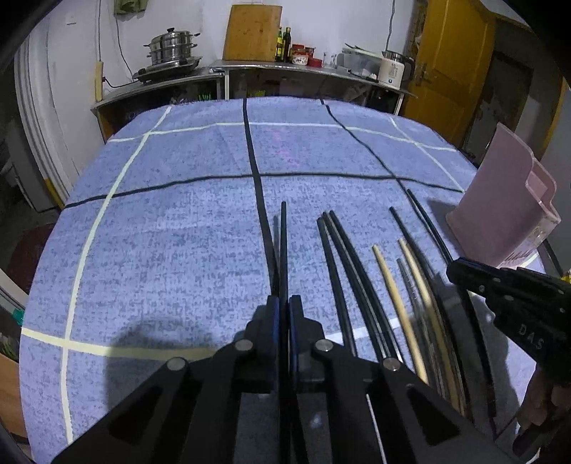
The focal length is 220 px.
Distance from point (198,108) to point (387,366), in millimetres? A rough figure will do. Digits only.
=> 451
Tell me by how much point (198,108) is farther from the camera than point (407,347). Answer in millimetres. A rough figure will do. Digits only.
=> 216
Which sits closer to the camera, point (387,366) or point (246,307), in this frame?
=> point (387,366)
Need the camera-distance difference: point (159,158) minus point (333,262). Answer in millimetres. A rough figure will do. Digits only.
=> 69
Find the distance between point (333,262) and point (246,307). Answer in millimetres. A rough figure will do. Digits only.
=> 68
